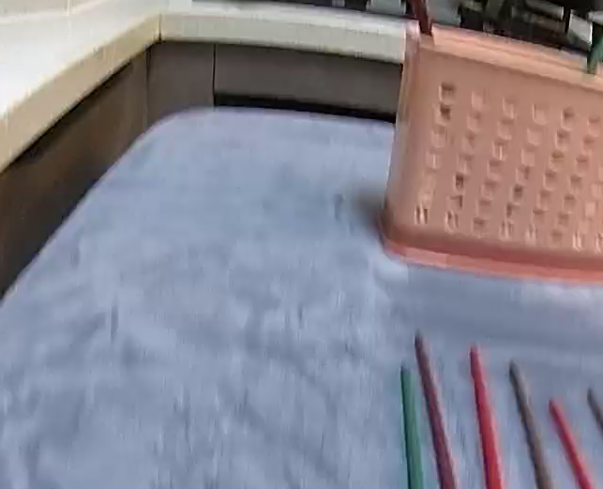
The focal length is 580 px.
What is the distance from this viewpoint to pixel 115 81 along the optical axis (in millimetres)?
640

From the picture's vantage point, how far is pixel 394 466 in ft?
0.778

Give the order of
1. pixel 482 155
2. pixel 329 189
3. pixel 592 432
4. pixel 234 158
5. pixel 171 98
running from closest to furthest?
pixel 592 432 < pixel 482 155 < pixel 329 189 < pixel 234 158 < pixel 171 98

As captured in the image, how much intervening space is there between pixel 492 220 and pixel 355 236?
9.4cm

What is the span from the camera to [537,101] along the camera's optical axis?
313 mm

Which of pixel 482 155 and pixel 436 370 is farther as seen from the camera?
pixel 482 155

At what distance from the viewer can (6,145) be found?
1.282 ft

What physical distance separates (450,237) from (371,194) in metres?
0.099

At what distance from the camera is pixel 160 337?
0.293 meters

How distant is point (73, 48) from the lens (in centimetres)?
54.6

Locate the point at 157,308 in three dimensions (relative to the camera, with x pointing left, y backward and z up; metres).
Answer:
(0.080, -0.313, -0.034)

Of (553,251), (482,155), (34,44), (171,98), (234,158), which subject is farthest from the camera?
(171,98)

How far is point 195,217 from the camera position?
399mm

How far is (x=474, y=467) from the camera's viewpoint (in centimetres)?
23.9

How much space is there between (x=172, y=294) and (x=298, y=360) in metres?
0.087

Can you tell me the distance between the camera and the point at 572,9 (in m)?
0.907

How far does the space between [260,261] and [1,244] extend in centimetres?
22.9

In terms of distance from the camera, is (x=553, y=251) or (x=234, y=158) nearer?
(x=553, y=251)

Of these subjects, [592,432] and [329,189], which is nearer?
[592,432]

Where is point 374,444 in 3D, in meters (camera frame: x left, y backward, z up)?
(-0.034, -0.247, -0.089)

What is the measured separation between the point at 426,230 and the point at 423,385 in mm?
121

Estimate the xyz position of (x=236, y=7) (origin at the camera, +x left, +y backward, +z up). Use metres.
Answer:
(0.087, -0.779, 0.346)

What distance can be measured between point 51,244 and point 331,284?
0.189 meters
